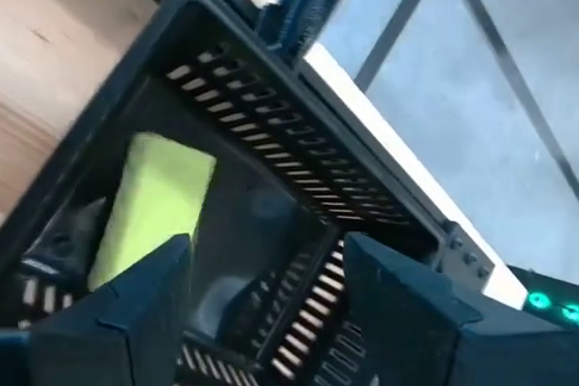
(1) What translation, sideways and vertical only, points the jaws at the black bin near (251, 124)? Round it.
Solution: 0 centimeters to the left and 2 centimeters up.
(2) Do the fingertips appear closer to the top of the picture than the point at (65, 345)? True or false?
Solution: True.
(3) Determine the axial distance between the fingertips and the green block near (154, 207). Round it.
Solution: About 3 centimeters.
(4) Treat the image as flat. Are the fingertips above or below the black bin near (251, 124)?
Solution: Below.
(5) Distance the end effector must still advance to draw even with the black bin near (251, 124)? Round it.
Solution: About 6 centimeters.
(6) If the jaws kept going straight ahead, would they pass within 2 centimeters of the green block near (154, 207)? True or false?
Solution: False.
